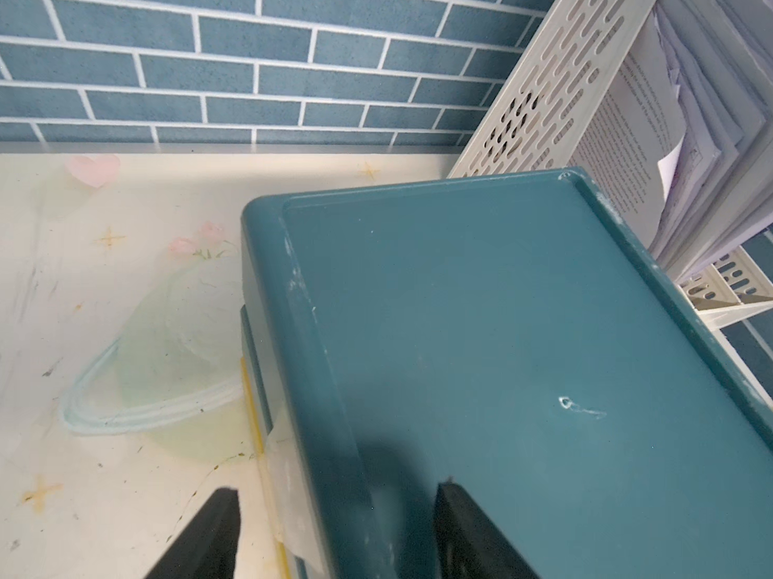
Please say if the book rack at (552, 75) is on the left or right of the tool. Right.
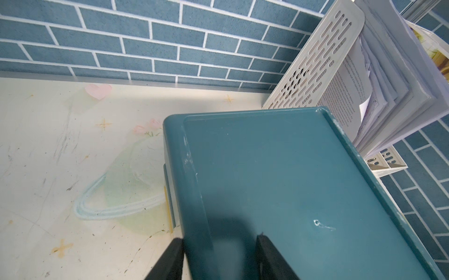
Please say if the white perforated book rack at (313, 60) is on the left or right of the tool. Right.
